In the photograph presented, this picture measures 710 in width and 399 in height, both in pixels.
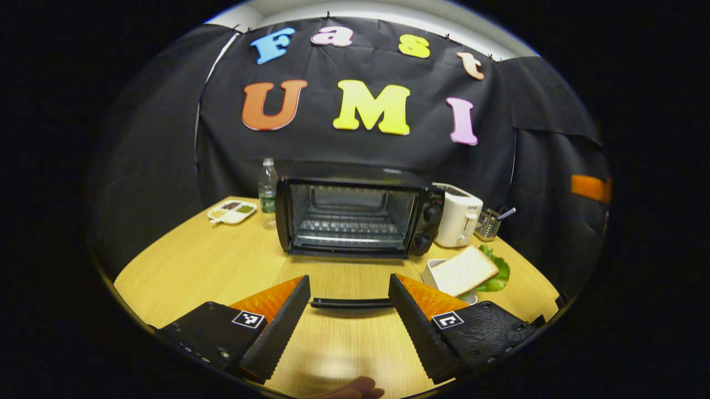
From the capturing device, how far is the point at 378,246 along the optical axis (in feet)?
1.252

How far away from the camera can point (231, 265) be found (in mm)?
302

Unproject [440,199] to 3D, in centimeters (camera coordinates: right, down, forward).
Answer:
(17.8, -0.9, 32.7)

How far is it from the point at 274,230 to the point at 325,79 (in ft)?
2.526

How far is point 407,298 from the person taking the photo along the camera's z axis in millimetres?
99

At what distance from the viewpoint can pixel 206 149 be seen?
639 mm

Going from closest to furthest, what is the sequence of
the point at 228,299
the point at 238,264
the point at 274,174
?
1. the point at 228,299
2. the point at 238,264
3. the point at 274,174

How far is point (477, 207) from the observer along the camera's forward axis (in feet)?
1.222

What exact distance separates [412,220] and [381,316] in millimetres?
217

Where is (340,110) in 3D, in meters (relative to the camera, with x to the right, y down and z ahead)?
(-0.051, -0.470, 0.691)

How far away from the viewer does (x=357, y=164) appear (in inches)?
29.89

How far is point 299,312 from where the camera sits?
10.4cm

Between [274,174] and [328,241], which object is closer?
[328,241]

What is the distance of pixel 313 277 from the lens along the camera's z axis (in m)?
0.314

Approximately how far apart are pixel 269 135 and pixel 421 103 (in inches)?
28.95

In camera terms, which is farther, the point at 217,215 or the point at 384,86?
the point at 384,86

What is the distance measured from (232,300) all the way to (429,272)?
372mm
